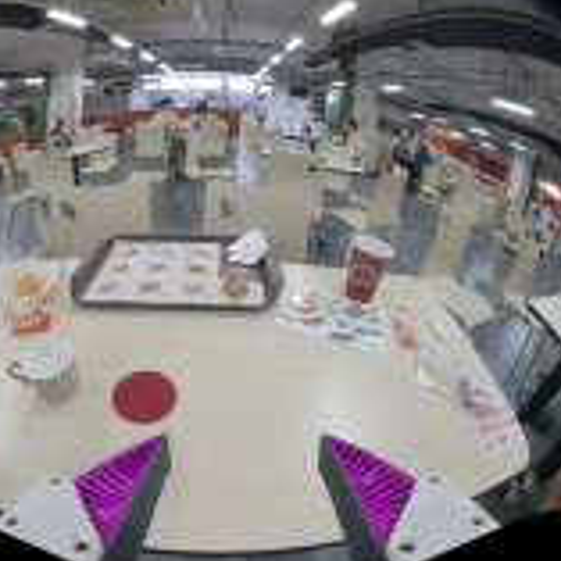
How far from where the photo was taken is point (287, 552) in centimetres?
23.4

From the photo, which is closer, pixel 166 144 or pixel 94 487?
pixel 94 487

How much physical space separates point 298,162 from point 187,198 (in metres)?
2.237

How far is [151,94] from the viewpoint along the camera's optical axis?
5.558 m

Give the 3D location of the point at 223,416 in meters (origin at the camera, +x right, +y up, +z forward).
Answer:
(-0.070, -0.170, 0.362)

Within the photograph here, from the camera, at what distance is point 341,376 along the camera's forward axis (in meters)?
0.459

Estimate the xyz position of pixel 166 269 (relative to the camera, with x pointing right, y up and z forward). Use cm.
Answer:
(-24.0, 2.7, 63.0)

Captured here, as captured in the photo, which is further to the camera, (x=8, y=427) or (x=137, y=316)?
(x=137, y=316)

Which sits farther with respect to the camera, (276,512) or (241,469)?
(241,469)

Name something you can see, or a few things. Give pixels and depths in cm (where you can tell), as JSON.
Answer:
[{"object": "dark tray", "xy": [169, 273], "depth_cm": 62.0}, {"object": "pale table", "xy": [241, 409], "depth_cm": 37.7}, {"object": "white cup", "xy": [48, 369]}, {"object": "round red coaster", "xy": [144, 394], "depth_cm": 36.5}, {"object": "upright red cup", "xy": [369, 269], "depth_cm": 61.0}]

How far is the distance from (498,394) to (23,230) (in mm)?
3785

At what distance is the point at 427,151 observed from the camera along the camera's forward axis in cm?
526.4

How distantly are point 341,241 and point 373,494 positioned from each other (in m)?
3.184

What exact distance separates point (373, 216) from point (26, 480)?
2059 millimetres

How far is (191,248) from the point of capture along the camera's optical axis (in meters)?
0.730

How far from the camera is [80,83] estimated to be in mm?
4270

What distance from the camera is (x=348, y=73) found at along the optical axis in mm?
5243

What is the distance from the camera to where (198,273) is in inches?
25.10
